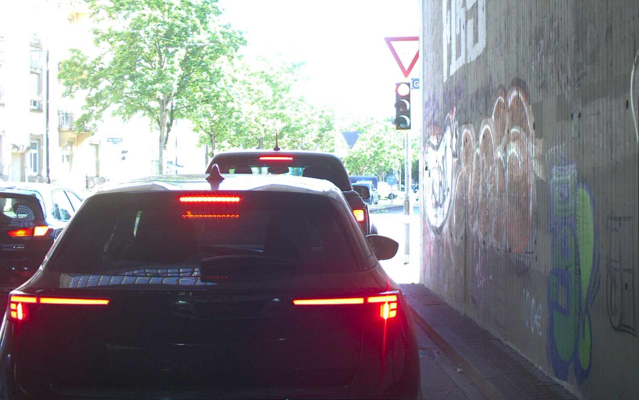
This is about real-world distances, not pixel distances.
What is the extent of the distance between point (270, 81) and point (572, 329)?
59837mm

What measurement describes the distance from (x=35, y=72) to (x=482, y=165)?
163ft

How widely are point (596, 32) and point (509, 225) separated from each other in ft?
10.5

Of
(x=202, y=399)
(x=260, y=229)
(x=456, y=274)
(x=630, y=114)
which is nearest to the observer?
(x=202, y=399)

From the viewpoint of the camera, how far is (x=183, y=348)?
169 inches

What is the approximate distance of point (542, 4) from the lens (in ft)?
28.4

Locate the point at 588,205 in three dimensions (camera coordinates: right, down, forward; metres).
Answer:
(1.72, 0.06, 7.26)

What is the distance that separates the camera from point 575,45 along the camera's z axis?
7.62 metres

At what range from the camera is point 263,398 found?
169 inches

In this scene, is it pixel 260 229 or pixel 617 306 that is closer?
pixel 260 229

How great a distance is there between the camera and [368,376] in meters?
4.37

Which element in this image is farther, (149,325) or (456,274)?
(456,274)

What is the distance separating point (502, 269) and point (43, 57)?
170ft

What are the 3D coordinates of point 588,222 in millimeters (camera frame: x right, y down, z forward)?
(1732, 166, 7283)

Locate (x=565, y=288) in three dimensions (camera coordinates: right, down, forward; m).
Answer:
(1.72, 0.64, 7.88)

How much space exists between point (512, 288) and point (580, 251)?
2.36 m

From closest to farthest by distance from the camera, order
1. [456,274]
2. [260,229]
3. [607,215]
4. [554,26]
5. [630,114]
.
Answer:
[260,229] < [630,114] < [607,215] < [554,26] < [456,274]

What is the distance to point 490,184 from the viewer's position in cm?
1107

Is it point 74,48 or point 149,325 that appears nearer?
point 149,325

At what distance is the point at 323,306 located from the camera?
431cm

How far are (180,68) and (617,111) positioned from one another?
48.9 m

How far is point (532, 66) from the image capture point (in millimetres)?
9038

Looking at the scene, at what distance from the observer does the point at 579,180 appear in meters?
7.41
